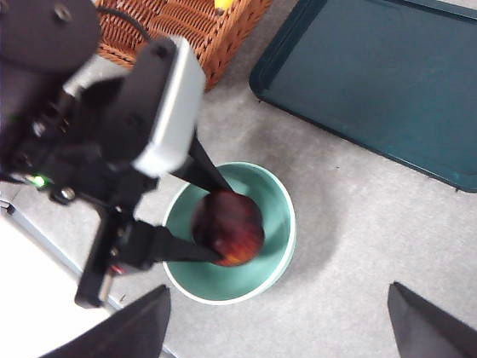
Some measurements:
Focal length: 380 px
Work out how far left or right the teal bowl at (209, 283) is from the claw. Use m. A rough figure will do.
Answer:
I'd say 0.06 m to the left.
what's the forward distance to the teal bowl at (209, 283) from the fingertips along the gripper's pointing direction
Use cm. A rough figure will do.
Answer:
17 cm.
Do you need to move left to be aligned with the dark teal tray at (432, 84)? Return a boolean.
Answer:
false
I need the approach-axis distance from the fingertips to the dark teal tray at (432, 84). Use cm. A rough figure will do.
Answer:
Around 26 cm forward.
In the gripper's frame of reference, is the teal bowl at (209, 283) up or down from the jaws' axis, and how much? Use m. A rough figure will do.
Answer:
The up/down offset of the teal bowl at (209, 283) from the tool axis, in the gripper's frame, is 0.11 m down.
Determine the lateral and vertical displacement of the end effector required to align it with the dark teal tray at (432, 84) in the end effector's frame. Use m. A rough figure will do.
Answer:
Shift 0.14 m to the right and 0.05 m up.
